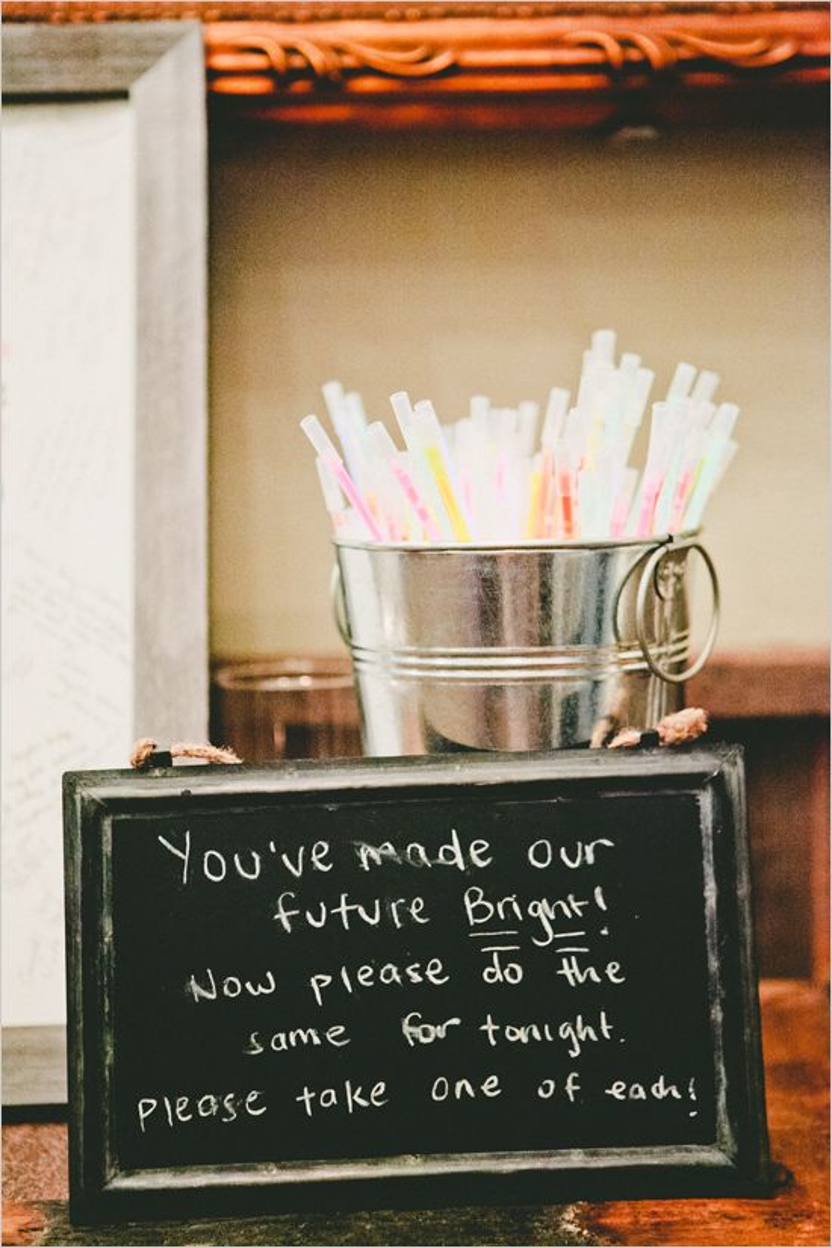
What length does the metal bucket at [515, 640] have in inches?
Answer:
about 5.3 inches
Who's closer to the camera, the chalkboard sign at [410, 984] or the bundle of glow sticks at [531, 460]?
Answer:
the chalkboard sign
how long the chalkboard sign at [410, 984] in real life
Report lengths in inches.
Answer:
about 9.5 inches
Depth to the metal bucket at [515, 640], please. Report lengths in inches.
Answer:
about 25.0 inches
